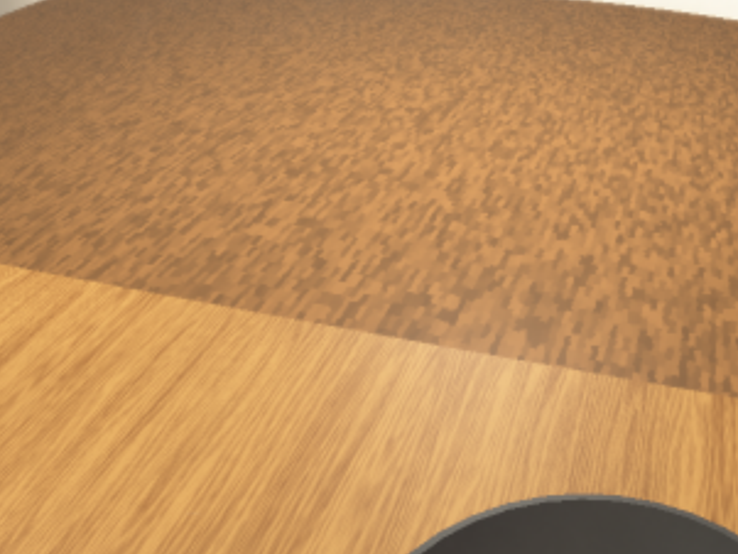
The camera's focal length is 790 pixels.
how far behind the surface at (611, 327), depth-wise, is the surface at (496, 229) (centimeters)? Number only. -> 37
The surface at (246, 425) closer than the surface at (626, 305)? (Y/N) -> Y
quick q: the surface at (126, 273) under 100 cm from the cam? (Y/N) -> N
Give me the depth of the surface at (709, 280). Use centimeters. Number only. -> 163
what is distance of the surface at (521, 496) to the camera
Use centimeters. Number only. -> 32
